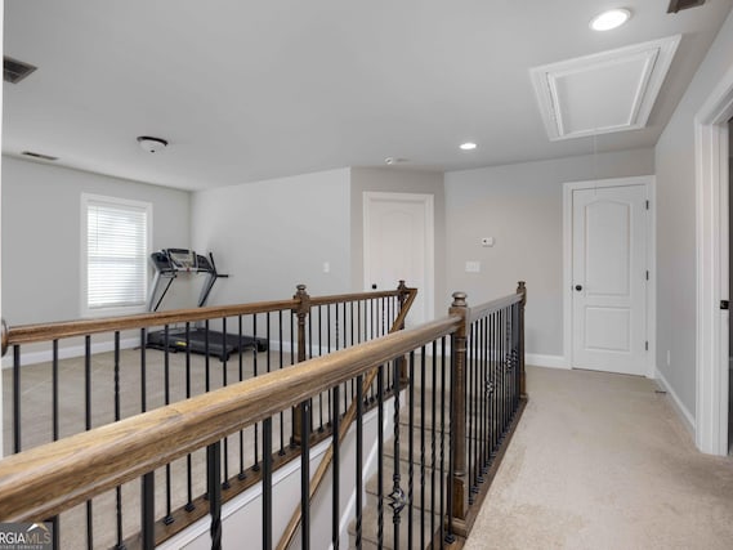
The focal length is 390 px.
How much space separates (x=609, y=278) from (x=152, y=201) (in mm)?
6179

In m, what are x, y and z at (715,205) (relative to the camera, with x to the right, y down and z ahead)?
(2.04, -0.41, 2.22)

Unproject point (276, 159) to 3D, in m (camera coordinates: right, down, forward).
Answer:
(-1.04, -1.35, 4.63)

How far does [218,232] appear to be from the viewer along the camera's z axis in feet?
20.4

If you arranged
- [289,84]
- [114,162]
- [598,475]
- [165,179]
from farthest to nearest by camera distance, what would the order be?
[165,179] → [114,162] → [289,84] → [598,475]

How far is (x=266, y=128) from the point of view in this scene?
11.9 ft

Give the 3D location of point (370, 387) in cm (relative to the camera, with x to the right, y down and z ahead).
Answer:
(4, 90, 318)

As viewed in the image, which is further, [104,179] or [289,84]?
[104,179]

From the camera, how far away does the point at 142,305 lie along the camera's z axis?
5972 mm

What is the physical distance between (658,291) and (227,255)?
554 cm

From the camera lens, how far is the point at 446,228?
5.02 m

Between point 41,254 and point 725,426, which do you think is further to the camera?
point 41,254

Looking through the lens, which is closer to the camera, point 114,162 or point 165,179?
point 114,162

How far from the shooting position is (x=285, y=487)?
2494 mm

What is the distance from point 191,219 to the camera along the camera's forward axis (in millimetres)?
6507

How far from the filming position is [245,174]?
5.37 m

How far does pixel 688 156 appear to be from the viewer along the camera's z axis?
8.65 ft

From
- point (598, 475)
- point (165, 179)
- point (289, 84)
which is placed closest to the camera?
point (598, 475)

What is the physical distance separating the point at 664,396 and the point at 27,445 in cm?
487

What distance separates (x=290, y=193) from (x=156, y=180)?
6.44ft

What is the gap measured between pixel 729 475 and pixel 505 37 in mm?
2687

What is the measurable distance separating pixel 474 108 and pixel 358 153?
157 cm

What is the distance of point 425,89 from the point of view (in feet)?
9.11
